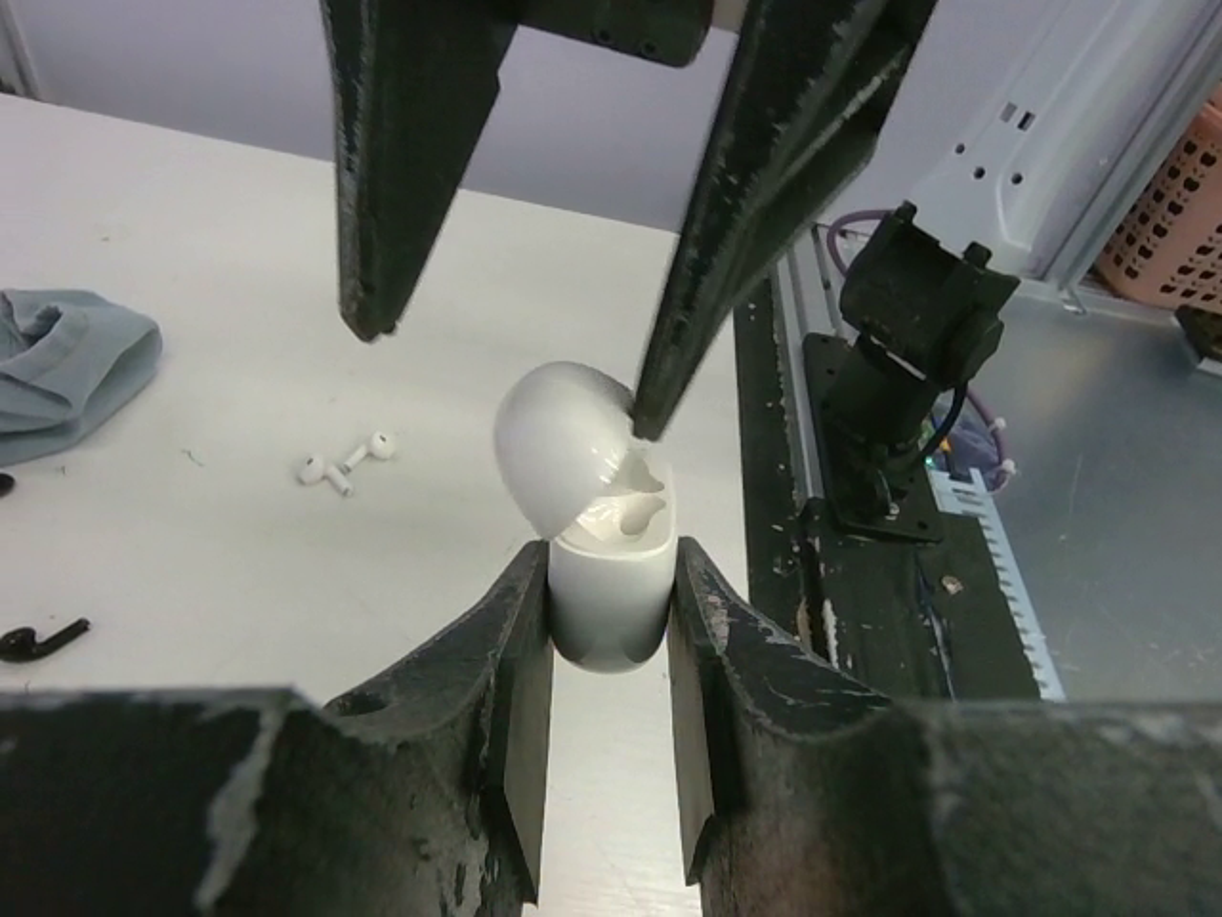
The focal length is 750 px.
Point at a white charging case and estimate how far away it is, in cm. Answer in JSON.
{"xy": [608, 597], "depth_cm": 11.1}
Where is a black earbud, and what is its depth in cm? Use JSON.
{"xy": [21, 644], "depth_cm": 30.1}
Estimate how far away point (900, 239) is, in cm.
40.9
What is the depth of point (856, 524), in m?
0.438
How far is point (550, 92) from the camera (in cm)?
66.6
